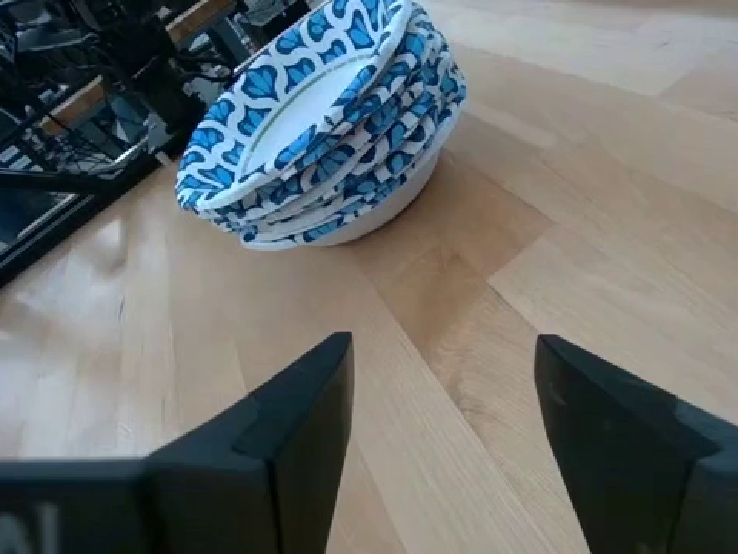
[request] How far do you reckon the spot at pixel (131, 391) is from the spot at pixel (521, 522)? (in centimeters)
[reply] 27.7 centimeters
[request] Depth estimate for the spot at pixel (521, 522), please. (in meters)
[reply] 0.165 meters
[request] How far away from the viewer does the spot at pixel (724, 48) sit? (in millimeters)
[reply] 257 millimeters
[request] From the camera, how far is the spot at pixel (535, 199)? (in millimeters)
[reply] 260 millimeters
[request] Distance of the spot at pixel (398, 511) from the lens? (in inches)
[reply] 7.6 inches
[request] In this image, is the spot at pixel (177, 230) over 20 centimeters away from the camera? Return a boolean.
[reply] True
